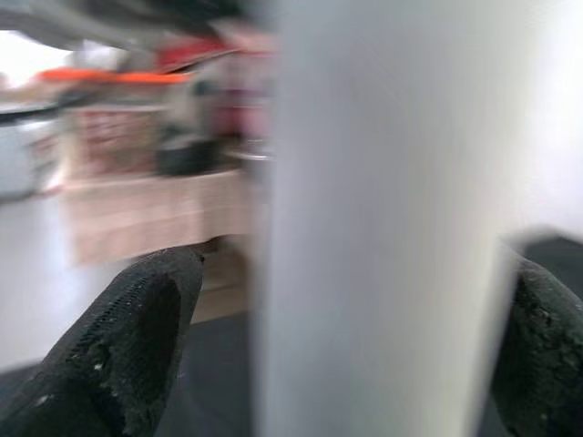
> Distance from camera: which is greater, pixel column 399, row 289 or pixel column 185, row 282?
Pixel column 185, row 282.
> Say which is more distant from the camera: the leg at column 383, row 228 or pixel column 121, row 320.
Pixel column 121, row 320.
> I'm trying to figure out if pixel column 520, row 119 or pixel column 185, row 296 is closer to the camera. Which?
Pixel column 520, row 119.
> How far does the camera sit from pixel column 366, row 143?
3.9 centimetres.
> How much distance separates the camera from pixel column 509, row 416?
6.2 centimetres.
